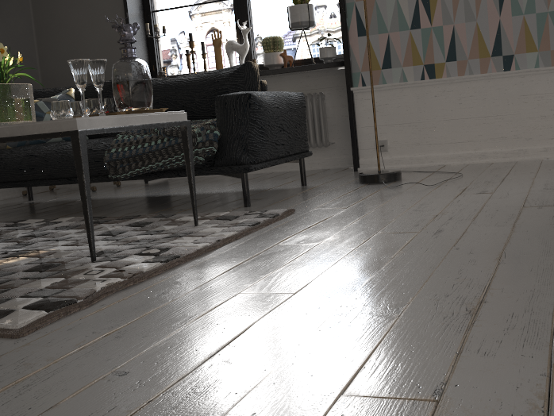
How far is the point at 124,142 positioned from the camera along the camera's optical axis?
3.80 metres

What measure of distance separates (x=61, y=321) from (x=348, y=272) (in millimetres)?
762

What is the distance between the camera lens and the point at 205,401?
1.18m

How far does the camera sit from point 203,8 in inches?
1549

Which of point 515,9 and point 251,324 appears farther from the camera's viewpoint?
point 515,9

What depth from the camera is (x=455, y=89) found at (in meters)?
4.69

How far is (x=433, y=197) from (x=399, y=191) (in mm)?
383

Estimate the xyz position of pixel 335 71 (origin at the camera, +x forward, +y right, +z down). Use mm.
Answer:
(5302, 445, -1045)

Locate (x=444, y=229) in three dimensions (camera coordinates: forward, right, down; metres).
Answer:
(2.46, 0.59, 0.07)

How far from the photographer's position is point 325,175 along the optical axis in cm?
490

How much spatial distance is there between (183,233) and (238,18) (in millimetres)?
3083

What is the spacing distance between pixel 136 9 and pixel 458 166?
2893 millimetres

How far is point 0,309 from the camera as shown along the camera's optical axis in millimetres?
1859

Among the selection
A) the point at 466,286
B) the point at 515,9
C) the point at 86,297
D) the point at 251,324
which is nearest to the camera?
the point at 251,324

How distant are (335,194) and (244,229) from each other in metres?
1.09

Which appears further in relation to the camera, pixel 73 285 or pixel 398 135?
pixel 398 135

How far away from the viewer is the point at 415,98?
15.8 feet

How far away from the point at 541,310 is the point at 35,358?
105 cm

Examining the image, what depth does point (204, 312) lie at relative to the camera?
1.71m

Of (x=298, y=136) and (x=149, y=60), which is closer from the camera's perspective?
(x=298, y=136)

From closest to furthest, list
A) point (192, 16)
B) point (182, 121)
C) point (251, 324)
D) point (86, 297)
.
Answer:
point (251, 324)
point (86, 297)
point (182, 121)
point (192, 16)

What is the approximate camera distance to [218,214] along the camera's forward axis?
3.29 m

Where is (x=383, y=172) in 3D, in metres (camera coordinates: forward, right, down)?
(4.11, 0.63, -0.21)
